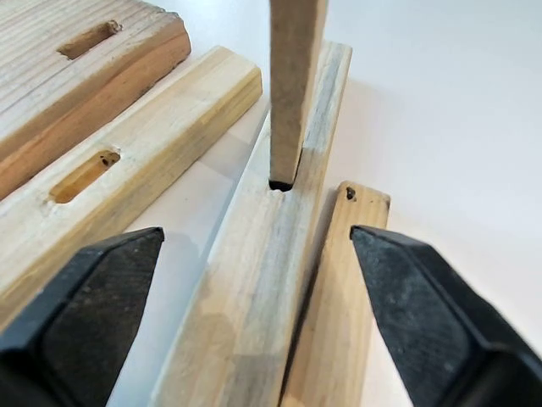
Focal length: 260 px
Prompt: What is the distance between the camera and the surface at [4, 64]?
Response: 12.3 cm

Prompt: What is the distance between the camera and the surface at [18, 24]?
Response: 14.1 cm

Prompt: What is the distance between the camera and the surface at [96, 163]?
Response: 11.1 cm

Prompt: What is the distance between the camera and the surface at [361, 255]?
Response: 8.8 cm

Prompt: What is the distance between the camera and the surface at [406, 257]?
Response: 6.6 cm

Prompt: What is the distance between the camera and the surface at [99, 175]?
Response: 11.0 cm

